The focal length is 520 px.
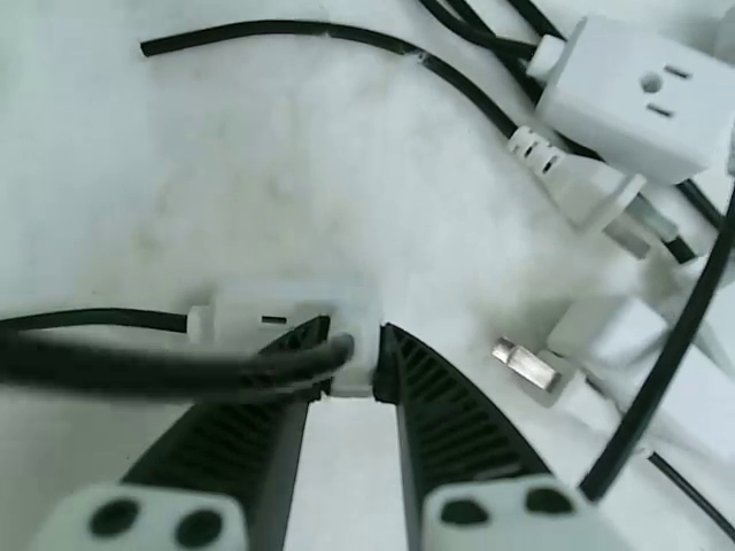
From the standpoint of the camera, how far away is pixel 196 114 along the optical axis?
0.15 m

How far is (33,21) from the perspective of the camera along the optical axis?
0.497 feet

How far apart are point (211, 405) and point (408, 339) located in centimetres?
5.0

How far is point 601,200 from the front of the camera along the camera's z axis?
14.6cm

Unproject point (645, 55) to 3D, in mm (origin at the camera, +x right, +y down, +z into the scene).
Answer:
(72, -54, 133)

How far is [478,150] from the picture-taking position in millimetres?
151

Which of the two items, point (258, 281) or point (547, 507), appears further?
point (258, 281)

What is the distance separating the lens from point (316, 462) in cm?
14.9

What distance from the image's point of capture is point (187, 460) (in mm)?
86

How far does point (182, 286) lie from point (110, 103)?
57 mm

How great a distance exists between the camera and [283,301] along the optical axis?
0.469 ft

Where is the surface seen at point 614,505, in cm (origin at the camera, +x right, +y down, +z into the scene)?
(7.2, 6.7, 14.8)

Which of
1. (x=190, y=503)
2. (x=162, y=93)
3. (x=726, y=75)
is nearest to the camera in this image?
(x=190, y=503)

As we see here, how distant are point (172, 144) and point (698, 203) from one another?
0.15m

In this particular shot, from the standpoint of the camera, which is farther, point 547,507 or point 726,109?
point 726,109

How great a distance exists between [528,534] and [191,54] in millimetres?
146

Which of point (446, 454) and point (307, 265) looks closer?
point (446, 454)

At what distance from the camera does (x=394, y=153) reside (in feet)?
0.50

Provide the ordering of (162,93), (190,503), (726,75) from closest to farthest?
(190,503) → (726,75) → (162,93)

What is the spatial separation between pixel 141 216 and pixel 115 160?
1.8cm

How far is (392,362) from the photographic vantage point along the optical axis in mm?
122

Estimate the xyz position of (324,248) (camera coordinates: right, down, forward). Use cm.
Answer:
(-1.1, -0.6, 15.2)

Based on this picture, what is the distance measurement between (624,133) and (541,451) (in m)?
0.09
